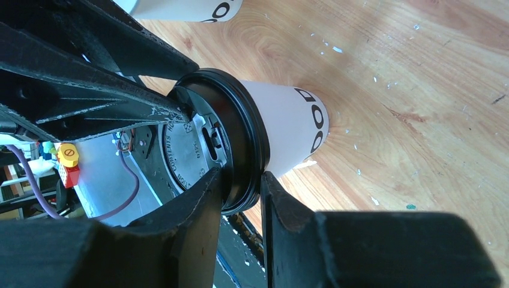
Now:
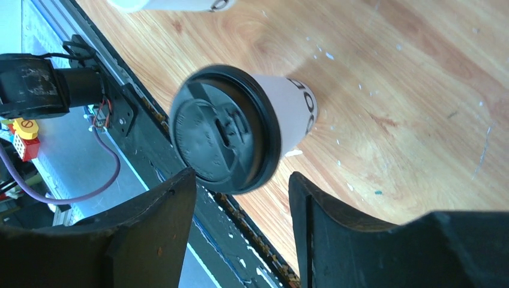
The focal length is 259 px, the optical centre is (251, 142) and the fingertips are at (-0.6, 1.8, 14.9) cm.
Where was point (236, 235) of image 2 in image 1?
[253, 263]
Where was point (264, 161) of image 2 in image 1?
[250, 171]
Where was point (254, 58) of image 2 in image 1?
[260, 64]
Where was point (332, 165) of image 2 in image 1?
[352, 175]
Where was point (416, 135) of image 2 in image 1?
[452, 131]
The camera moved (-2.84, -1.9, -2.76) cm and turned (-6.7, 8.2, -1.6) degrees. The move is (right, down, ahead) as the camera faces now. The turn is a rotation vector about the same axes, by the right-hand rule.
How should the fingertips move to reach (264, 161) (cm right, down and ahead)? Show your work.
Match in image 1: (250, 171)
Lens distortion: small
With the camera's turn undone = (250, 171) rotated by (6.7, -8.2, 1.6) degrees = (212, 140)
Shift in x = 212 - 264 = -52 px
Pixels from centre = 212 - 251 = -39 px
Depth = (focal length * move right - pixels from centre * move ahead) / shift = (259 * (-2.84) - (-39) * (-2.76)) / (-52) = (-735.56 - 107.64) / (-52) = -843.2 / (-52) = 16.2 cm
Right of the camera = (x - centre x) * depth / focal length = (264 - 251) * 16.2 / 259 = 0.8 cm
Down from the camera = (y - centre y) * depth / focal length = (161 - 142) * 16.2 / 259 = 1.2 cm
Offset = (right, down, depth) - fingertips = (0.8, 1.2, 16.2) - (-0.6, 1.8, 14.9) = (1.4, -0.6, 1.3) cm
If I closed now, would that point be between the fingertips? maybe
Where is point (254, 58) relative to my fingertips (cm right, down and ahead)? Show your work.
Match in image 1: (260, 64)
Lens distortion: small
With the camera's turn undone = (260, 64) rotated by (6.7, -8.2, 1.6) degrees = (225, 29)
Shift in x = 225 - 254 = -29 px
Pixels from centre = 225 - 251 = -26 px
Depth = (focal length * move right - pixels from centre * move ahead) / shift = (259 * (-2.84) - (-26) * (-2.76)) / (-29) = (-735.56 - 71.76) / (-29) = -807.32 / (-29) = 27.8 cm
Right of the camera = (x - centre x) * depth / focal length = (254 - 251) * 27.8 / 259 = 0.3 cm
Down from the camera = (y - centre y) * depth / focal length = (58 - 142) * 27.8 / 259 = -9.0 cm
Offset = (right, down, depth) - fingertips = (0.3, -9.0, 27.8) - (-0.6, 1.8, 14.9) = (0.9, -10.8, 12.9) cm
If I closed now, would that point be between the fingertips? no
